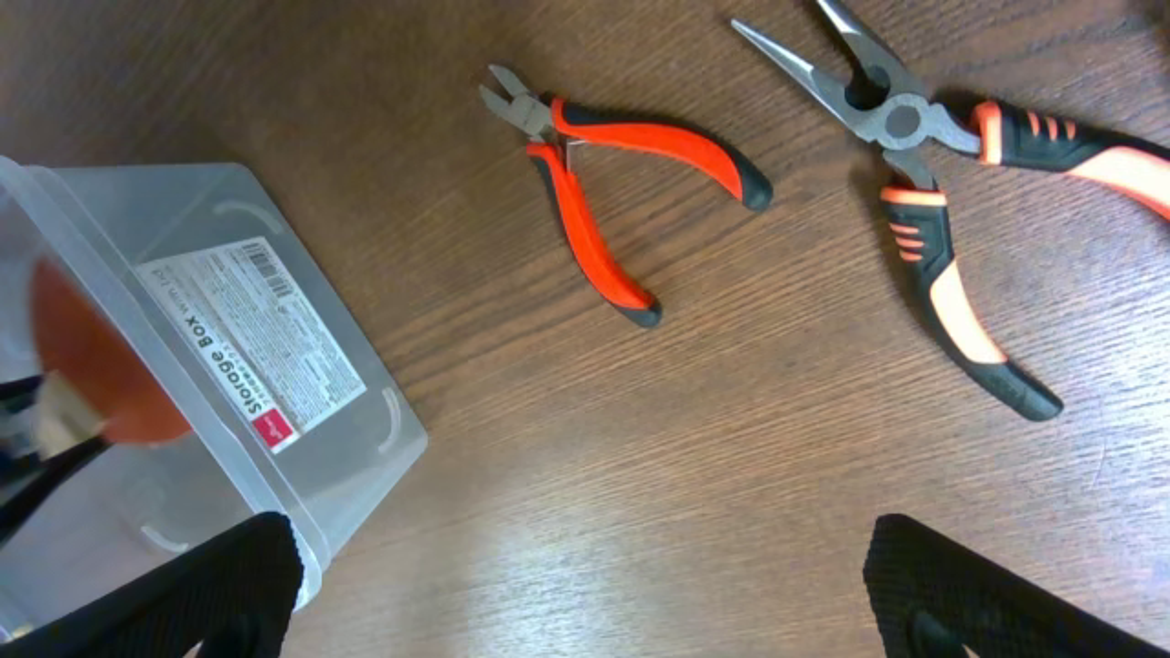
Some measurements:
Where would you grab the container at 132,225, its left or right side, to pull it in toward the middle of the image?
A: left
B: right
B
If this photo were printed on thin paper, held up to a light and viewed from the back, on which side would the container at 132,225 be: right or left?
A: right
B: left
A
